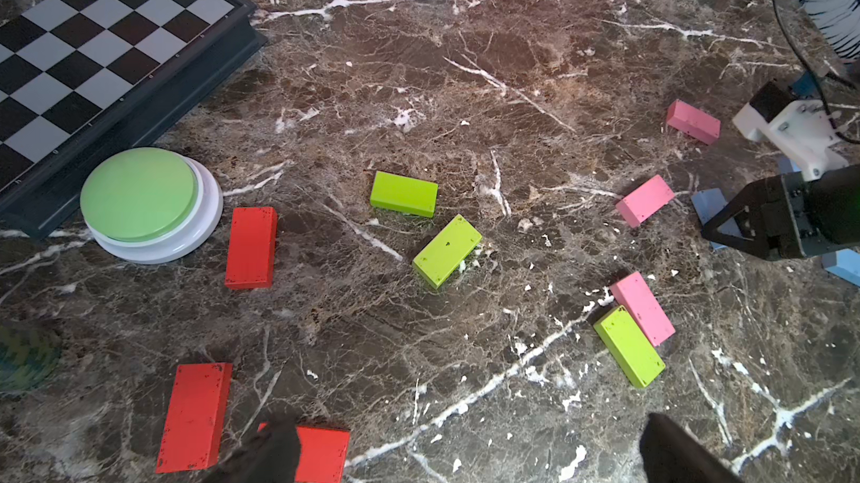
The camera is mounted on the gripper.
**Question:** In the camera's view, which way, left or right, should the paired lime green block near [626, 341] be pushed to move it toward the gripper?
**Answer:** left

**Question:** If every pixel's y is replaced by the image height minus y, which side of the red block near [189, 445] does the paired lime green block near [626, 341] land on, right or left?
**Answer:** right

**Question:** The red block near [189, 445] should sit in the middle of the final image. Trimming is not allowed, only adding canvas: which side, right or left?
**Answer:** left

